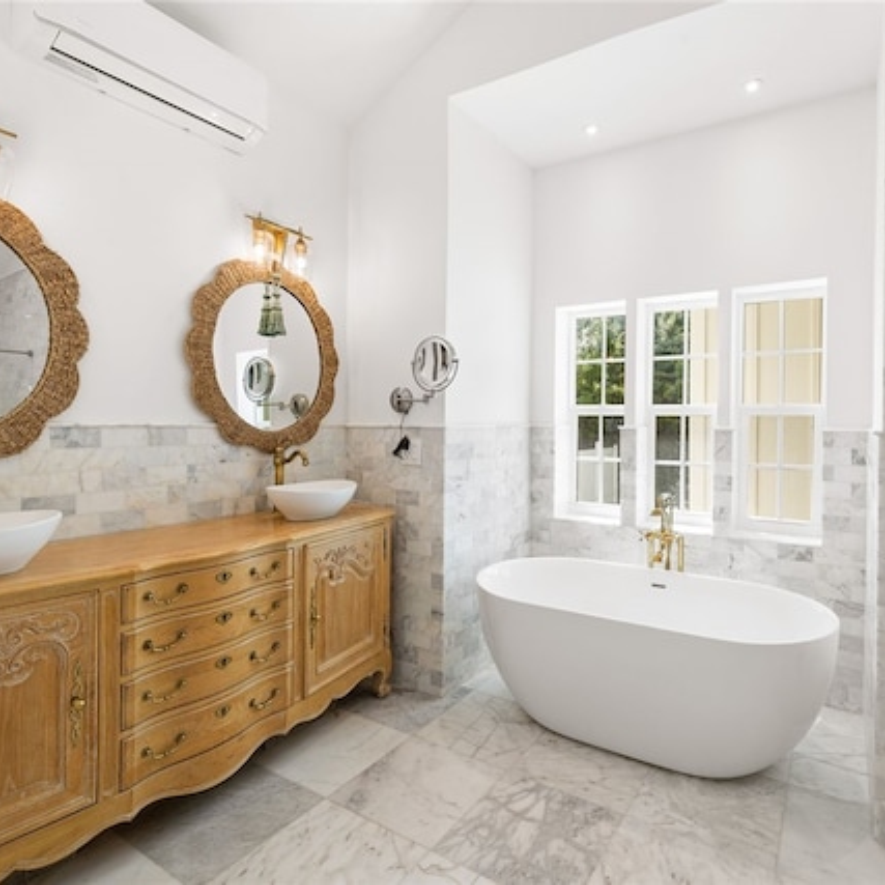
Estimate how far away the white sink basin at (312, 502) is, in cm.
235.5
